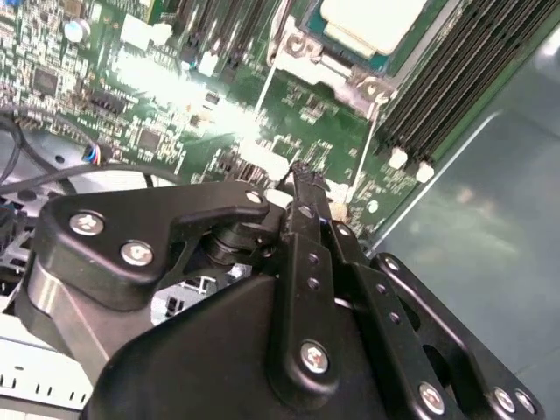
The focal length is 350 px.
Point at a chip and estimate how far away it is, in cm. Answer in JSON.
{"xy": [45, 82], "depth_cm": 18.1}
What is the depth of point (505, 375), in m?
0.088
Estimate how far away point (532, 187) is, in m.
0.184
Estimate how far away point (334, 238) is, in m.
0.124
